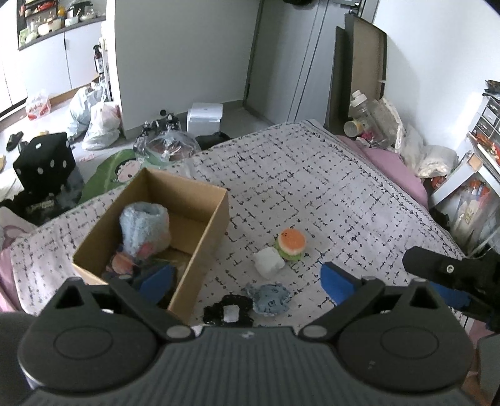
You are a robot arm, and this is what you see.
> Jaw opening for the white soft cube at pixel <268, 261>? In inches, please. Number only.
1.7
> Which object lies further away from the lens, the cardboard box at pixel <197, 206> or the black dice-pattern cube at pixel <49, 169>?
black dice-pattern cube
